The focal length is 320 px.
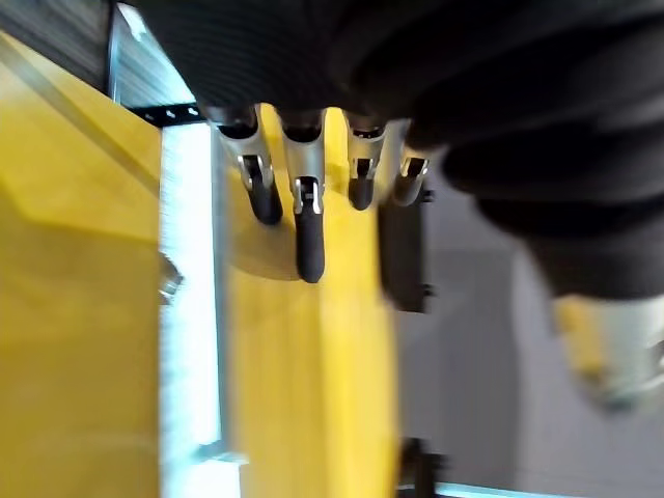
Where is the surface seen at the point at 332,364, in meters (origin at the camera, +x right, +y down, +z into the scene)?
(-0.003, 0.055, 0.186)

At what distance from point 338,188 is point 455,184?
13.7cm

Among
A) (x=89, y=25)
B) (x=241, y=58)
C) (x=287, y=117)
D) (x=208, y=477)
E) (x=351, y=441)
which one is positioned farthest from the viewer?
(x=89, y=25)

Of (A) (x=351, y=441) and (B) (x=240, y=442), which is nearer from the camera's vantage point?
(B) (x=240, y=442)

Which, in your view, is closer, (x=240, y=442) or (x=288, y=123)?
(x=288, y=123)

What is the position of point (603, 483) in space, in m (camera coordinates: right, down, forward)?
(0.581, 0.475, 0.709)

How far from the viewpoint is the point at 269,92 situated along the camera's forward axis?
0.075 meters

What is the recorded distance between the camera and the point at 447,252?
2.670 feet

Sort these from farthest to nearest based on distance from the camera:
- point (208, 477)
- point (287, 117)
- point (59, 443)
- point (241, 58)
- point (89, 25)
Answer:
point (89, 25) > point (208, 477) > point (59, 443) > point (287, 117) > point (241, 58)

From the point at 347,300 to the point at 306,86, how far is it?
0.151 m

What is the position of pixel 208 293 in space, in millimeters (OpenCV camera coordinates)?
(-71, 14, 178)

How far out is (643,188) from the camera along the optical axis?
72 millimetres

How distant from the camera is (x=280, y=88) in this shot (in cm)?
7.3

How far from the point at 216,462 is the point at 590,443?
2.876ft

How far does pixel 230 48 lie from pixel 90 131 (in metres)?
0.149

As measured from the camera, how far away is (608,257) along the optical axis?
0.228 ft

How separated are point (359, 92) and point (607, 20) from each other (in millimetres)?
43

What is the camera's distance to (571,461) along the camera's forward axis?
28.60 inches

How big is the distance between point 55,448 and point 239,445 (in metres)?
0.073

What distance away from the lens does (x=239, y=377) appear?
165 mm

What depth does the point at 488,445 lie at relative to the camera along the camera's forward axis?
0.780 m

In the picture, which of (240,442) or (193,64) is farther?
(240,442)

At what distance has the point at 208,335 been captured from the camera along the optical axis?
0.575 feet
